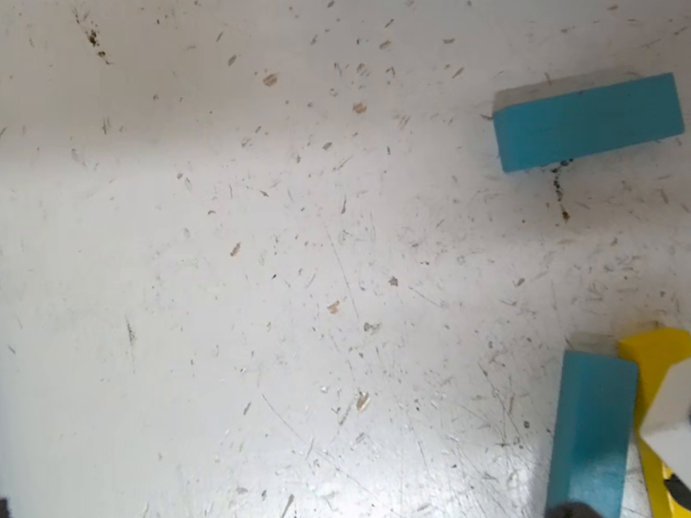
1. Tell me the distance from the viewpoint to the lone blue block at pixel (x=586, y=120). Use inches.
Looks like 11.1 in.
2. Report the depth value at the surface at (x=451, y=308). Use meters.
About 0.284 m from the camera.
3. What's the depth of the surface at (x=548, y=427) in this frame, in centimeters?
The camera is 29.8 cm from the surface at (x=548, y=427).
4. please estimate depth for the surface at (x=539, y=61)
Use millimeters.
290 mm or so.
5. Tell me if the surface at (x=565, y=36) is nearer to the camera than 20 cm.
nope
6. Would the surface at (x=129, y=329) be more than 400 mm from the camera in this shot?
nope
